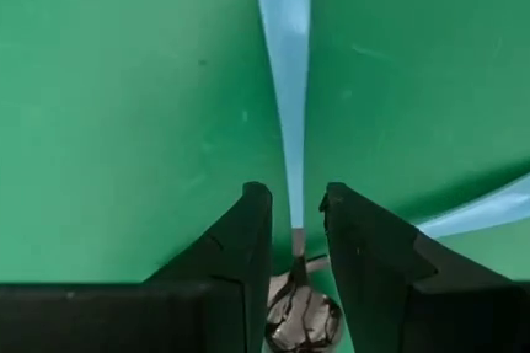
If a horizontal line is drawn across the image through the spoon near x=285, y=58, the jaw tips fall below it.
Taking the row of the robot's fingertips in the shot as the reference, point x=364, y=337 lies below it.
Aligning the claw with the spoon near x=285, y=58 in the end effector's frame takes 0.002 m left and 0.034 m up.
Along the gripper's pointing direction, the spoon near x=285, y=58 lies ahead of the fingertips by 0.035 m.
